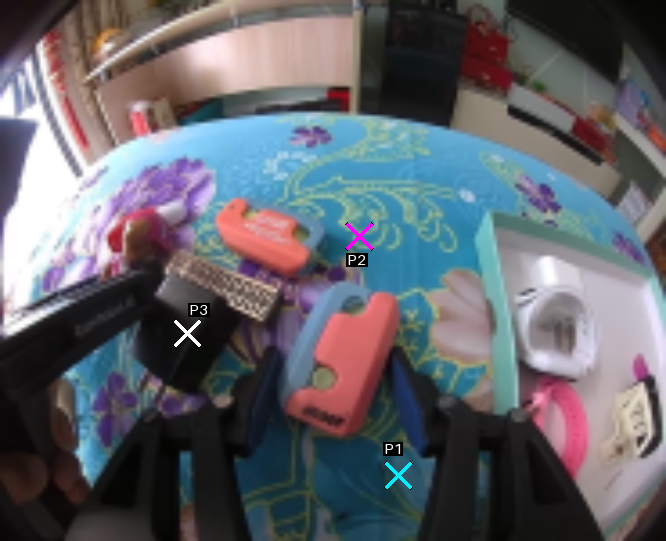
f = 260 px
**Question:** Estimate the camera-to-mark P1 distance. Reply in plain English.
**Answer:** I'd say 0.089 m.

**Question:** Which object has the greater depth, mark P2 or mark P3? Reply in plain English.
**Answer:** Mark P2 is more distant.

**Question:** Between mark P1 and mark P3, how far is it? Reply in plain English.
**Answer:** Somewhere around 0.115 m.

